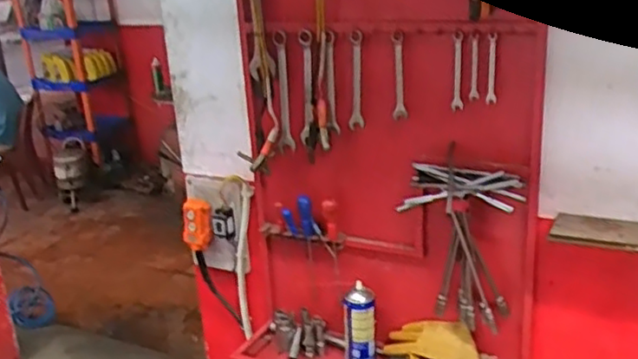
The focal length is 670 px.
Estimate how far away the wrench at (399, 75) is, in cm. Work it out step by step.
Opposite edges: (399, 31), (400, 118)
Actual size across the line of sight ≈ 15.7 cm
Apparent size = √((400 − 399)² + (118 − 31)²) = 87 px
Distance from the camera = focal length × actual size ÷ apparent size = 670 × 15.7 ÷ 87 = 120.9 cm
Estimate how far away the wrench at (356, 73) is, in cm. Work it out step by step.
Opposite edges: (356, 30), (356, 126)
Actual size across the line of sight ≈ 17.9 cm
Apparent size = 126 − 30 = 96 px
Distance from the camera = focal length × actual size ÷ apparent size = 670 × 17.9 ÷ 96 = 124.9 cm
